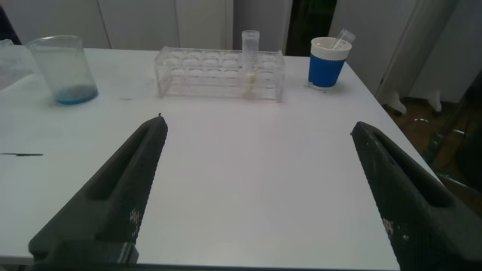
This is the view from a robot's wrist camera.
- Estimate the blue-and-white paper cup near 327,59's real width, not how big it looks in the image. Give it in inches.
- 2.5 in.
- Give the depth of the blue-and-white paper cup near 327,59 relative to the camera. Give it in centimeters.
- 47.2 cm.
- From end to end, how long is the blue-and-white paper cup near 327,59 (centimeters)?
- 10.1 cm.
